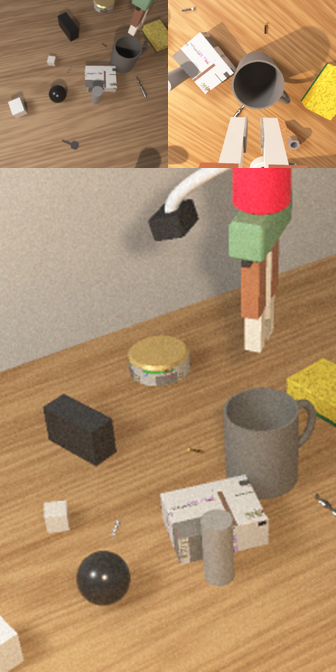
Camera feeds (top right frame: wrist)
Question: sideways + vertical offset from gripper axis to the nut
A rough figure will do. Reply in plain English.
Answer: The end effector points straight at the nut after shifting 98 millimeters right and 185 millimeters down.

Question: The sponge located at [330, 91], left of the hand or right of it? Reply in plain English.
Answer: The sponge located at [330, 91] is positioned to the gripper's right.

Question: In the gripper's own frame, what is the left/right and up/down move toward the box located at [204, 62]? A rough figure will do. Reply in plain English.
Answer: The in-plane displacement between the gripper axis and the box located at [204, 62] amounts to 100 millimeters left and 24 millimeters up.

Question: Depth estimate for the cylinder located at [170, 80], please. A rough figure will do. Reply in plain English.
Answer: Seen from the camera, the cylinder located at [170, 80] lies at a depth of 250 millimeters.

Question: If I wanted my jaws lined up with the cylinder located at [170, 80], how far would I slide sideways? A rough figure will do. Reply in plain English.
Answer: Taken left-right from the claw, the cylinder located at [170, 80] is located 150 millimeters left.

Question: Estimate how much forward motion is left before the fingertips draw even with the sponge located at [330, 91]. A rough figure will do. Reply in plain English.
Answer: Along where the gripper points, the separation between its tips and the sponge located at [330, 91] is 163 millimeters.

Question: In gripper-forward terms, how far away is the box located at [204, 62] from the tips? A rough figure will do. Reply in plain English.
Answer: Along where the gripper points, the separation between its tips and the box located at [204, 62] is 155 millimeters.

